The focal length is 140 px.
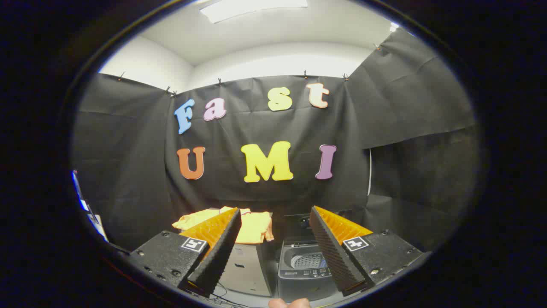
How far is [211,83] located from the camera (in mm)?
1138

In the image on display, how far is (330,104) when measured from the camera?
944 millimetres

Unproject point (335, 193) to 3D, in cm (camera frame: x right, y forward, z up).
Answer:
(44.0, 94.0, -32.7)

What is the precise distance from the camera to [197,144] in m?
0.995

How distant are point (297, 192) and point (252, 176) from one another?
0.350 metres

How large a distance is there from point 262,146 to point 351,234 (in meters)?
0.912

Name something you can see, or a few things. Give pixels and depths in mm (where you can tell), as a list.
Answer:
- person [290, 302]
- thin dark-trimmed neckline [245, 211]: 618 mm
- pale box-like stand [245, 269]
- small grey top-loading washing machine [304, 278]

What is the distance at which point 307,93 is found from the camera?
3.135ft

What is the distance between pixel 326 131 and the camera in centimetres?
94.5

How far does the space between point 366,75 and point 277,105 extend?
0.737m

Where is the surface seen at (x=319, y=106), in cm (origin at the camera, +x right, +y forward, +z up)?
(31.1, 93.7, 42.4)

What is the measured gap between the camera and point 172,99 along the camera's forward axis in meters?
1.010

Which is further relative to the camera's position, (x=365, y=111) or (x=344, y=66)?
(x=344, y=66)

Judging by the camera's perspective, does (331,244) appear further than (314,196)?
No

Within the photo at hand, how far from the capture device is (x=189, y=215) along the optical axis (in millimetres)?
493

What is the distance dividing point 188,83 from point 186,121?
0.903 meters

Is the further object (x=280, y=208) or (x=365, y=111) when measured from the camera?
(x=280, y=208)

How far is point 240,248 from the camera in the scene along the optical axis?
0.332 meters
